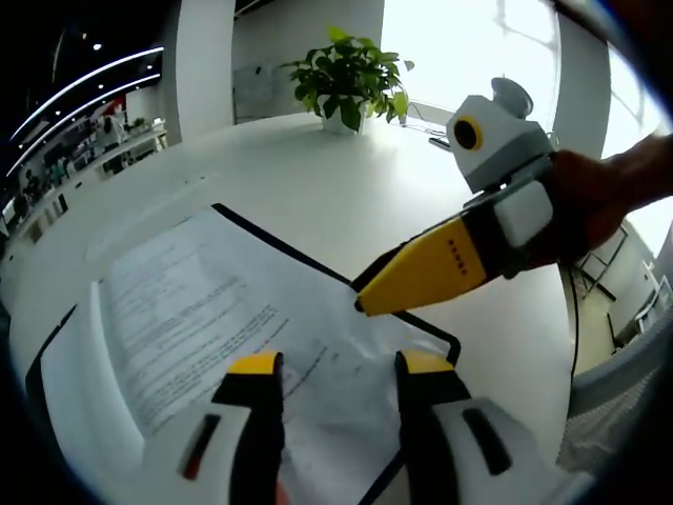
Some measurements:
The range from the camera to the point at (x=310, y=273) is 18 centimeters.
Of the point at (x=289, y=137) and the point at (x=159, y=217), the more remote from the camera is the point at (x=289, y=137).
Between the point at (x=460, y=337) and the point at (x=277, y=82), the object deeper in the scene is the point at (x=277, y=82).
